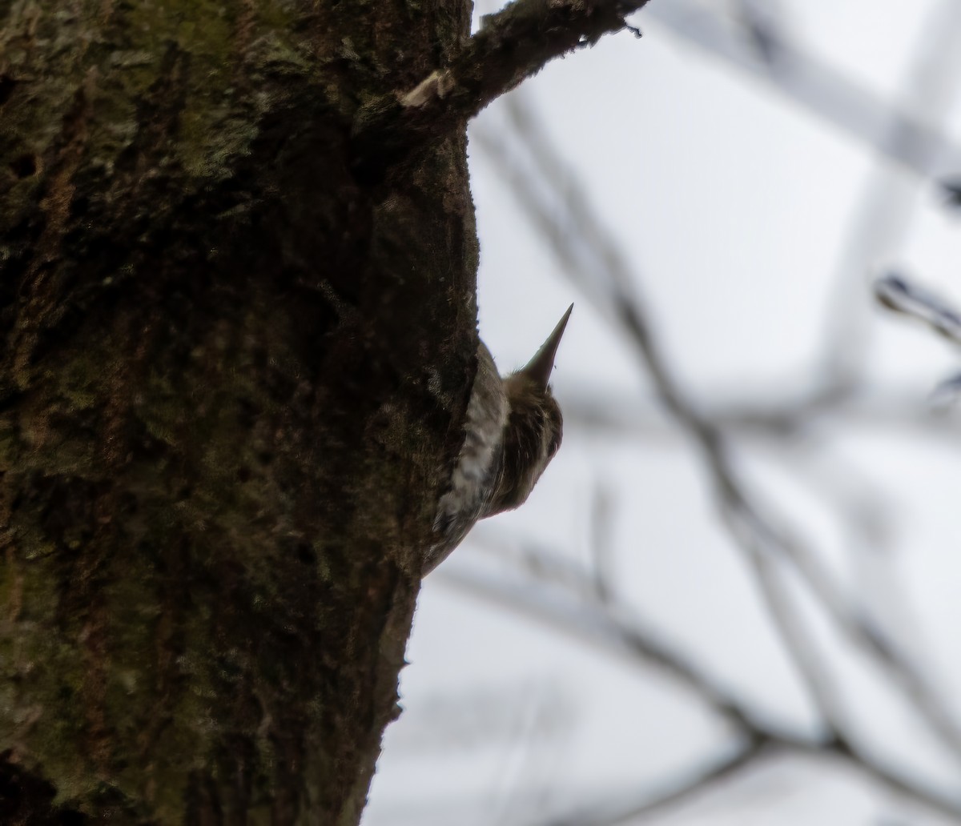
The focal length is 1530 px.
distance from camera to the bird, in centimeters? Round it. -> About 31 cm.
